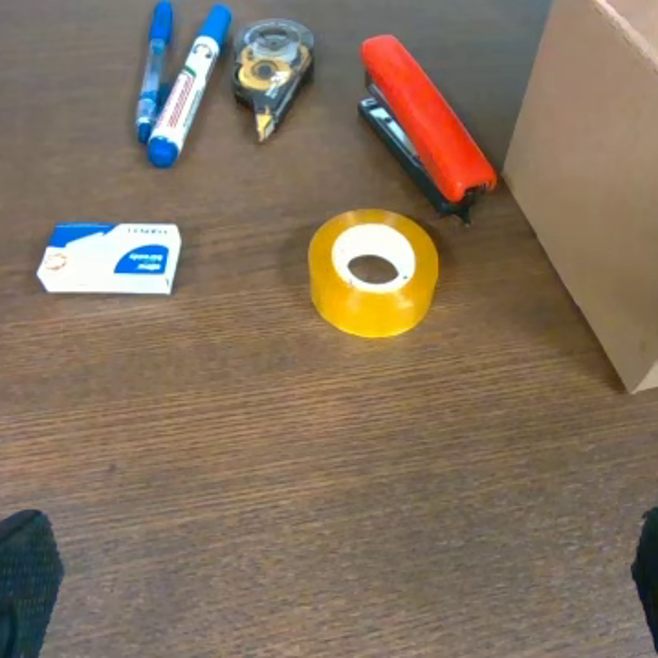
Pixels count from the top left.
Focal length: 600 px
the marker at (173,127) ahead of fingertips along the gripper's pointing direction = 24cm
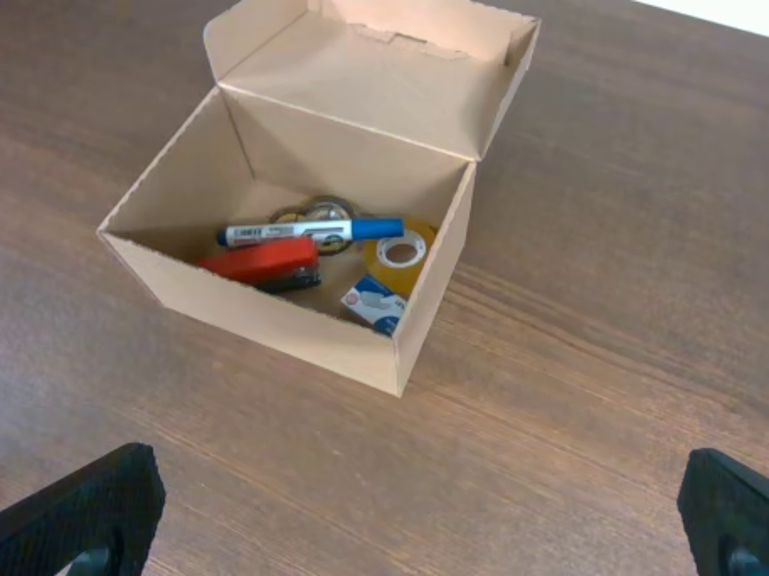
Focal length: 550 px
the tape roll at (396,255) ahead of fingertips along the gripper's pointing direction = 31cm
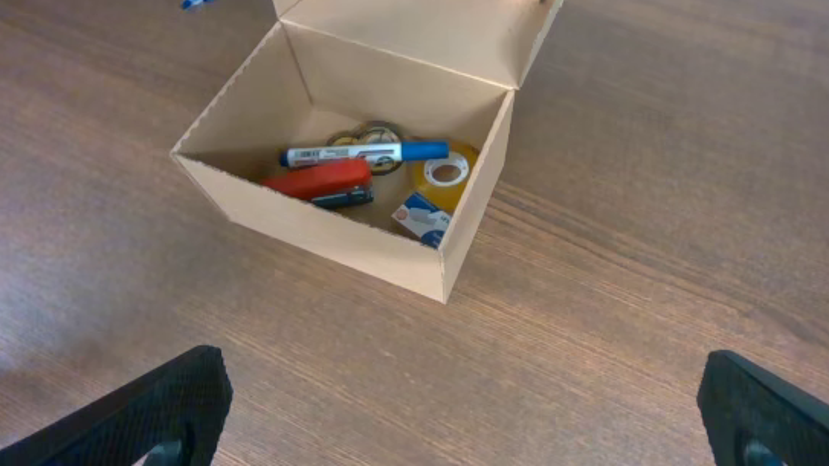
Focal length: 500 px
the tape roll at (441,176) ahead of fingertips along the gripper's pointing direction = 31cm
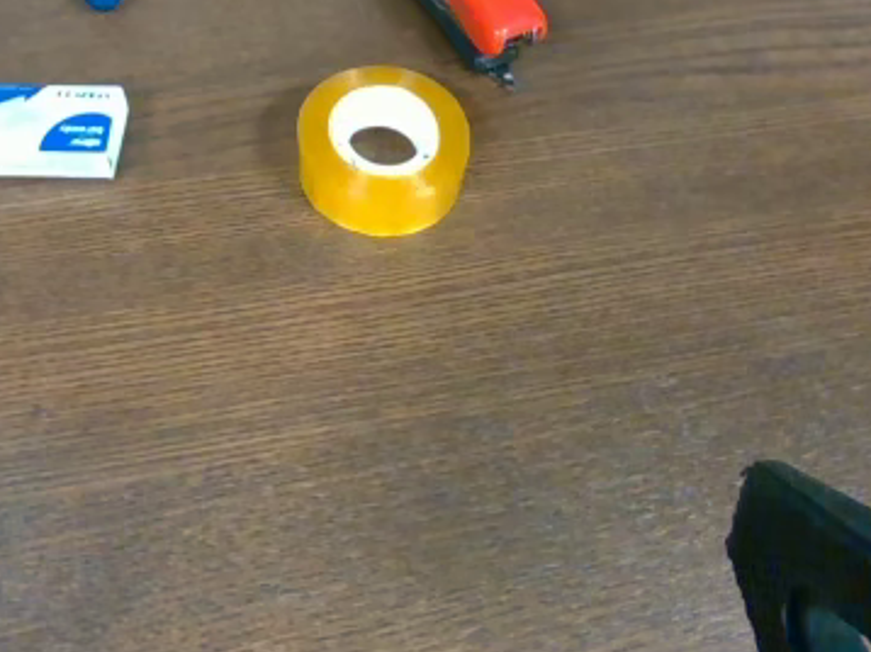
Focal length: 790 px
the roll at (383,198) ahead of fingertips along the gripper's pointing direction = 14cm
